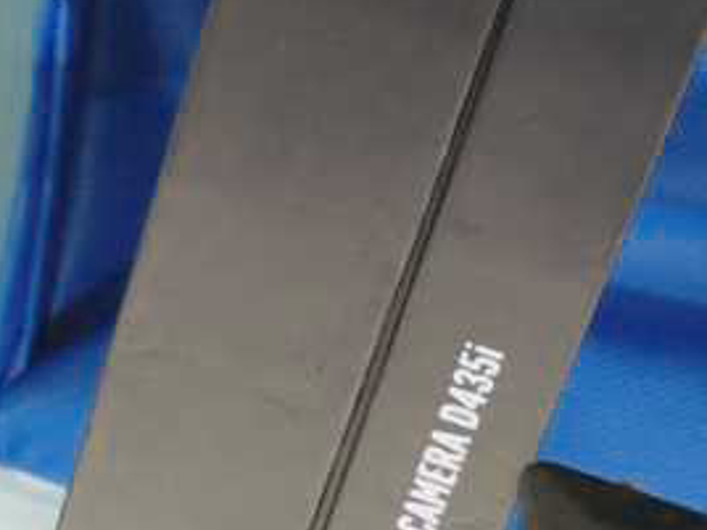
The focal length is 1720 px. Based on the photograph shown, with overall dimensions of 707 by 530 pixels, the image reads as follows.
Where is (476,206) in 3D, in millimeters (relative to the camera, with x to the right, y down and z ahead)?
(13, -6, 192)

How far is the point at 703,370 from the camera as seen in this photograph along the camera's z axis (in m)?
0.282

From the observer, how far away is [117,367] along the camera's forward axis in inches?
8.04

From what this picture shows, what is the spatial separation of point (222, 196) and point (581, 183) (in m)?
0.040

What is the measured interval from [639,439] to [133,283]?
115mm

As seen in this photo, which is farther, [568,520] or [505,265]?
[505,265]

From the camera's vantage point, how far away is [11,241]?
0.283 m

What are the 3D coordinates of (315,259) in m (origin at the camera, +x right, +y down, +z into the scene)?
(-0.004, -0.001, 0.197)

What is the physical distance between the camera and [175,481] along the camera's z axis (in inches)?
8.14

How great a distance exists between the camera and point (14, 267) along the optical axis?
286mm

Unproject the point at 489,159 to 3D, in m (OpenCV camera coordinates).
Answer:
(0.015, -0.011, 0.191)

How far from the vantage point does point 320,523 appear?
0.674ft

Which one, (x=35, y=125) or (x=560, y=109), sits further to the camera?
(x=35, y=125)

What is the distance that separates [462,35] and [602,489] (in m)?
0.064

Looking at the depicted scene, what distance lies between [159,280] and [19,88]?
3.05 inches

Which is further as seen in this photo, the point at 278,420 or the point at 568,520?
the point at 278,420

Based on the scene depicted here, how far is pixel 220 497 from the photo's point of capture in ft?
0.677

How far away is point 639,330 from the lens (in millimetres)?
282

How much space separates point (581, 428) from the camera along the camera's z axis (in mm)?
287

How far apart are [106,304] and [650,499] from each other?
16.9cm

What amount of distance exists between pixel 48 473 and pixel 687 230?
0.399ft

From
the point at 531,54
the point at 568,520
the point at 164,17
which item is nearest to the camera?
the point at 568,520

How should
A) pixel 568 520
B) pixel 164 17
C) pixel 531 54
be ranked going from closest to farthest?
pixel 568 520 < pixel 531 54 < pixel 164 17
